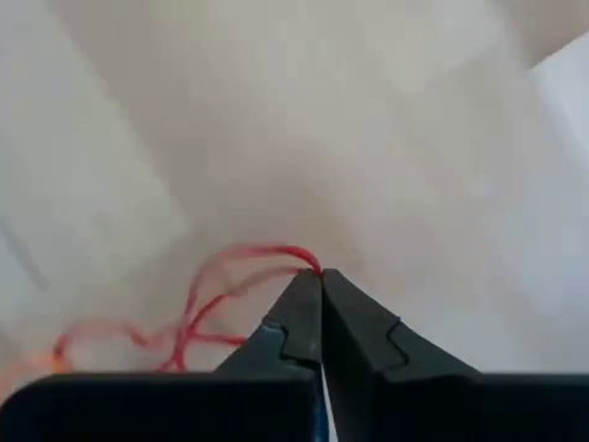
Q: Based on this photo, what's the distance between the spot at (161,172) and the spot at (6,324) (metres)? Number only.
A: 0.097
Q: Give the depth of the spot at (271,345) relative to the camera. Answer in metres. Number only.
A: 0.064
Q: In the actual world, the spot at (46,235) is how far from the spot at (557,119) (metres)? Number only.
A: 0.208
Q: I'd like the distance from the camera to the spot at (46,235). Answer in metres. Number only.
A: 0.165
Q: how far away is the spot at (271,345) from the spot at (291,195)
Answer in metres. Number only.
A: 0.099
Q: How far does the camera sit from the spot at (497,127) (metres)? Number only.
A: 0.152
Q: How far does the spot at (6,324) lie from the point of view of this shot (metres)? Number only.
A: 0.170
